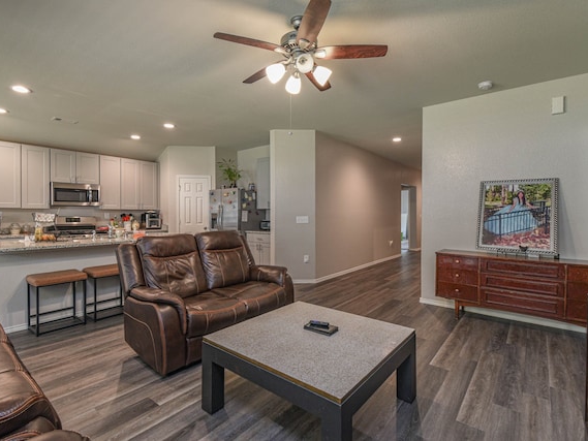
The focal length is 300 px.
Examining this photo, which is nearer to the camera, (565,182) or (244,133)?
(565,182)

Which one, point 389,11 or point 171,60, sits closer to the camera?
point 389,11

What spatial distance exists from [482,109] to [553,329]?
256 centimetres

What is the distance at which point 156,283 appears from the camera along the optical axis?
2.58 meters

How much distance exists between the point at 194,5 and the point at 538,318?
443 cm

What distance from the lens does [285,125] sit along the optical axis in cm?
475

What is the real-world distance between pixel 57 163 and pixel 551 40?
7.22 metres

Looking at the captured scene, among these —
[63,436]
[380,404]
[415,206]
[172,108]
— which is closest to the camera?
[63,436]

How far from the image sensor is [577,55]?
2.72 meters

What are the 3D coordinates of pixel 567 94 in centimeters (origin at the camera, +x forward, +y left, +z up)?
(321, -288, 133)

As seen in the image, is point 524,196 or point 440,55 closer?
point 440,55

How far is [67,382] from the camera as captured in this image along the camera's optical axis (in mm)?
2100

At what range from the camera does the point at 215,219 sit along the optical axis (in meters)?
5.90

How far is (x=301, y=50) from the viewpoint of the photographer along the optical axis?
2132 mm

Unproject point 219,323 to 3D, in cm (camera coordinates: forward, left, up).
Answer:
(237, 60, -83)

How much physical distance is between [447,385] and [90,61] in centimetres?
402

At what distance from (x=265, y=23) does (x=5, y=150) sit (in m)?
5.49

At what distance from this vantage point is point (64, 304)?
3265 millimetres

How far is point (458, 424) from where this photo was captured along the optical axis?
1.75m

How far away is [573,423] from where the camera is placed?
1.77 metres

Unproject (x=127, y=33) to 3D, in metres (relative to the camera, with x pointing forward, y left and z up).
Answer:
(2.28, 1.31, 1.47)

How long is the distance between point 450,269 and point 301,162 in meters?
2.77

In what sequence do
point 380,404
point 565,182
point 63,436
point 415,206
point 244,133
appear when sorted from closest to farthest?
1. point 63,436
2. point 380,404
3. point 565,182
4. point 244,133
5. point 415,206
